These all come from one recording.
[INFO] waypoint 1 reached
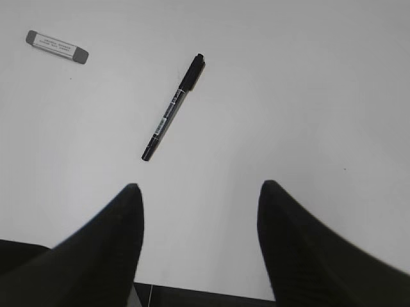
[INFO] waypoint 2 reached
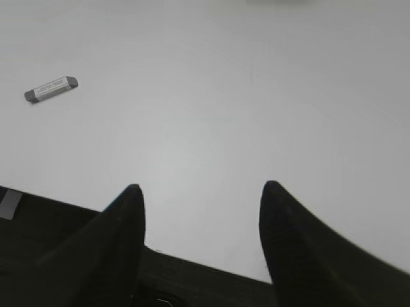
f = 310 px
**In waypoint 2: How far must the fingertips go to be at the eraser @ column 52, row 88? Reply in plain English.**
From the end effector fingertips to the eraser @ column 52, row 88 it is 0.367m.

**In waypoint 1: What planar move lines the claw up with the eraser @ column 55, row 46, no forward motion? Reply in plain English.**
In the plane perpendicular to the gripper's axis, the tool must move to align with the eraser @ column 55, row 46 by 0.157m to the left and 0.024m up.

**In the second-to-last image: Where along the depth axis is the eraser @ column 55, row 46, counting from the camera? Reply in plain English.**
Along the camera's viewing axis, the eraser @ column 55, row 46 is 0.351m out.

